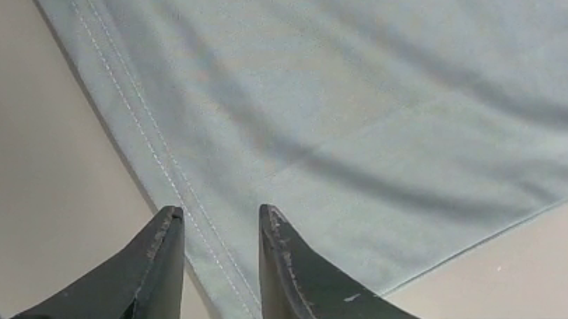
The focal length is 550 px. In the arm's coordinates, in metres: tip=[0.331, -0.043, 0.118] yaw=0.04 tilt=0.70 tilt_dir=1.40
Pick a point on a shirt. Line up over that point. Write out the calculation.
Shirt: at (363, 23)
Where the gripper would land: (183, 149)
Offset right in the image ≈ 0.083 m
Offset up in the image ≈ 0.056 m
Image right, in the arm's axes = (cos(yaw), sin(yaw)) = (cos(0.04), sin(0.04)) = (0.999, 0.040)
Image up, in the arm's axes = (-sin(yaw), cos(yaw)) = (-0.040, 0.999)
Move = offset right × image right + offset up × image up = 0.083 × (0.999, 0.040) + 0.056 × (-0.040, 0.999) = (0.081, 0.059) m
Goal = tip + move = (0.331, -0.043) + (0.081, 0.059) = (0.412, 0.016) m
Distance to move = √(0.081² + 0.059²) = 0.100 m
Lined up already (within 0.02 m)? 0.100 ≥ 0.02, so no
